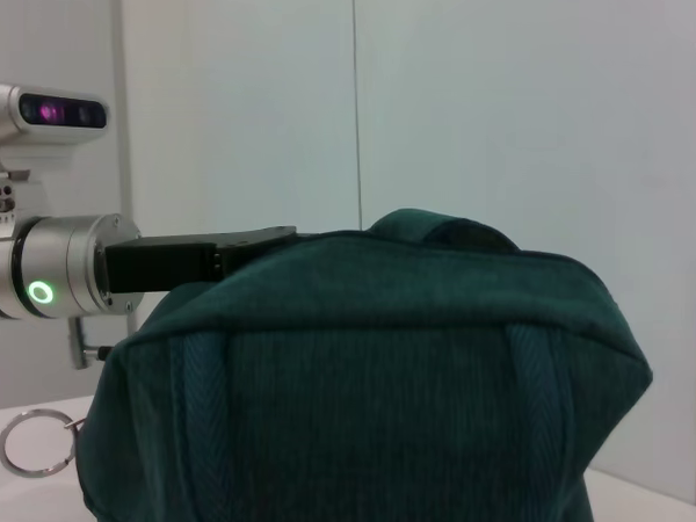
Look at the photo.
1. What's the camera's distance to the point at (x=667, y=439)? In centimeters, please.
48.6
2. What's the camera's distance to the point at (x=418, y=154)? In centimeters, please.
62.2
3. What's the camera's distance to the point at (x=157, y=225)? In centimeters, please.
114.8
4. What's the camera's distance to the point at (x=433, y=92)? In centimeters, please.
59.8
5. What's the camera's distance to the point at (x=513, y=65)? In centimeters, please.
52.5
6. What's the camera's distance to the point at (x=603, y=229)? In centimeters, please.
47.1
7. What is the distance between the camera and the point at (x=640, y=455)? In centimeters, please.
50.4
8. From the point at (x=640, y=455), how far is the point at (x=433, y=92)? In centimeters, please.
32.9
